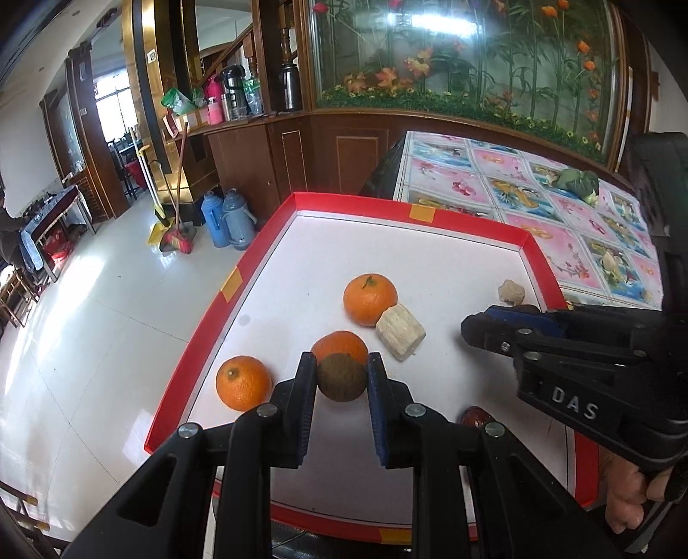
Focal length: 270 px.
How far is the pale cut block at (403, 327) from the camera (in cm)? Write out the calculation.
True span ~ 2.3 cm
Opposite edges: (384, 344), (414, 318)
Apparent span = sqrt((414 - 384)**2 + (344 - 318)**2) = 40 px
Distance from the camera = focal length * true span / apparent span = 270 * 2.3 / 40 = 15.5 cm
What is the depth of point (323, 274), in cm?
21.4
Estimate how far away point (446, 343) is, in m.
0.167
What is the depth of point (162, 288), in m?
1.365
